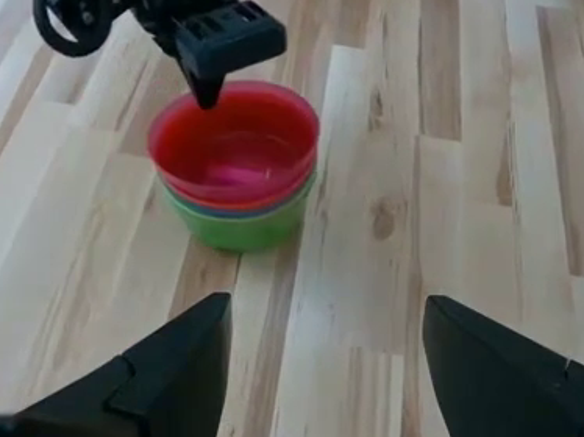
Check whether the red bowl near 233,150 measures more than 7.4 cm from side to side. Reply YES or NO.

YES

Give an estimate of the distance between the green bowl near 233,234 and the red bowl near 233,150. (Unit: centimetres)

The vector from the green bowl near 233,234 to the red bowl near 233,150 has a length of 6.9 cm.

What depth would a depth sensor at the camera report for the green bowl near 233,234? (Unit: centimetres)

From where the picture was taken, the green bowl near 233,234 is about 37.6 cm away.

